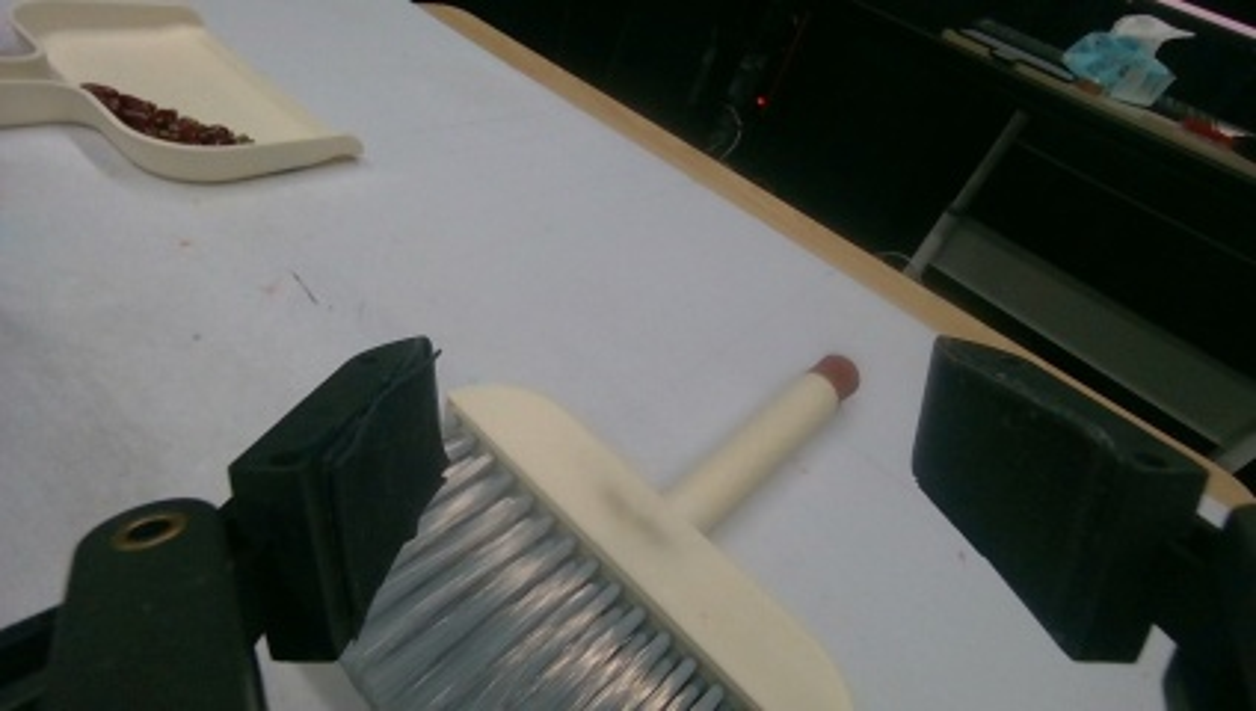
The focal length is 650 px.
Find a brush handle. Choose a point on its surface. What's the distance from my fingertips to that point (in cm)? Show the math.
Where the fingertips would meet: pixel (677, 404), depth ~ 11.2 cm
Brush handle: pixel (783, 425), depth ~ 25.9 cm
Ahead = object depth - fingertip depth = 25.9 - 11.2 = 14.7 cm
Right of the fingertips ~ 5.5 cm
Down from the fingertips ~ 1.9 cm
Total distance = sqrt(ahead**2 + right**2 + down**2) = sqrt(14.7**2 + 5.5**2 + 1.9**2) = 15.8 cm
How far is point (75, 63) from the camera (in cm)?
34.3
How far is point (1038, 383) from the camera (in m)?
0.08
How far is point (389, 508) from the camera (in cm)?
8.3
